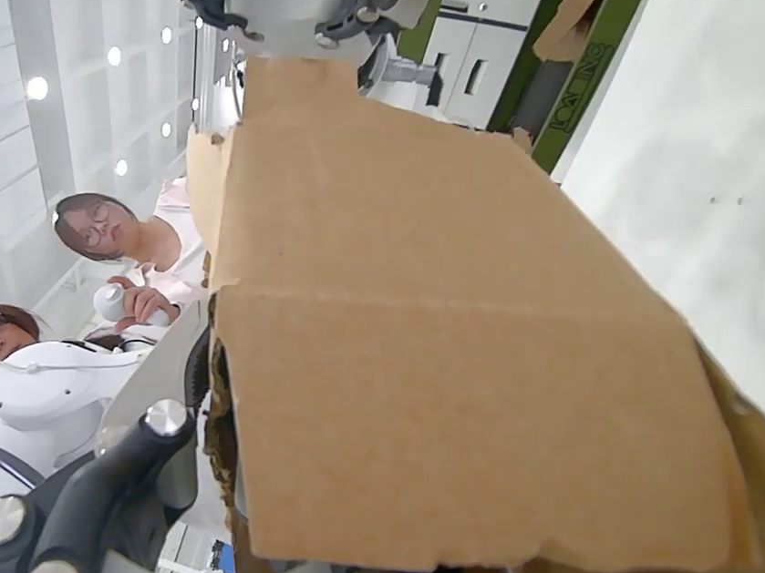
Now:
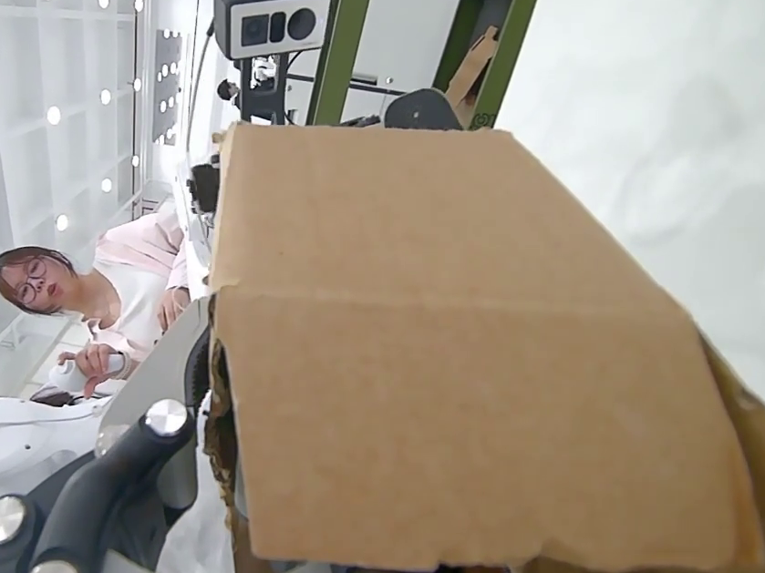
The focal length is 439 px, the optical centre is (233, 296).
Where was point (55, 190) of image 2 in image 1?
[115, 135]
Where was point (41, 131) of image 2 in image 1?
[102, 73]
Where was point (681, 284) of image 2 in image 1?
out of view
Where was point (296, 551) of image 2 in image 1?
on the gripper
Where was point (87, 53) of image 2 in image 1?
out of view
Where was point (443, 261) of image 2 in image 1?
moved
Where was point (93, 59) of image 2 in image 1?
out of view
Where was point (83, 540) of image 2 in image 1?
on the gripper
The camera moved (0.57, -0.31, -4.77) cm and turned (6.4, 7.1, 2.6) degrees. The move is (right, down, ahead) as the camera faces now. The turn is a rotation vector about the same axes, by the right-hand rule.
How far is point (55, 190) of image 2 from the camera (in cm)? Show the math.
Match in image 1: (115, 135)
Lens distortion: small
Corrected for the turn = (115, 135) rotated by (-6.4, -7.1, -2.6) degrees = (53, 190)
Shift in x = 53 − 55 = -2 px, too small to triangulate
Depth ≈ 566.9 cm
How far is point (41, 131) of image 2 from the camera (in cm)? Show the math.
Match in image 1: (102, 73)
Lens distortion: small
Corrected for the turn = (102, 73) rotated by (-6.4, -7.1, -2.6) degrees = (39, 130)
Shift in x = 39 − 41 = -2 px, too small to triangulate
Depth ≈ 524.1 cm
